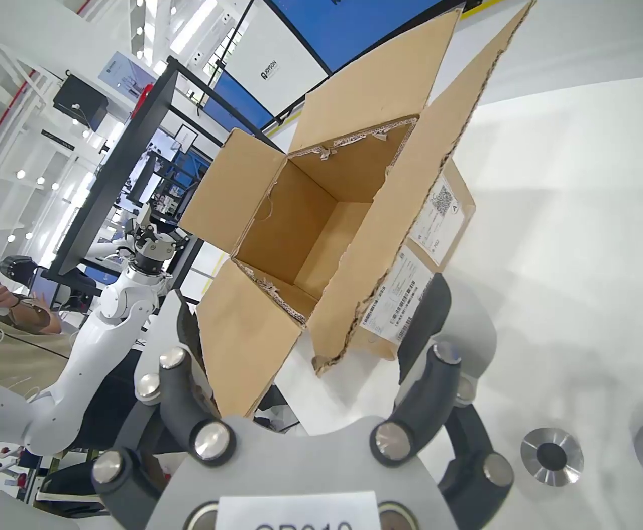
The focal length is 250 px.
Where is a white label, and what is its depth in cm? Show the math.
Location: (296, 509)
Endpoints: (218, 510), (378, 510)
Span in the image = 378 - 218 = 160 px
True span ≈ 3.5 cm
Depth = focal length × true span / span in the image = 250 × 3.5 / 160 = 5.5 cm
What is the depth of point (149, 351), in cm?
9.5
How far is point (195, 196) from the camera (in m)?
0.462
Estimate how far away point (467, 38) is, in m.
1.400
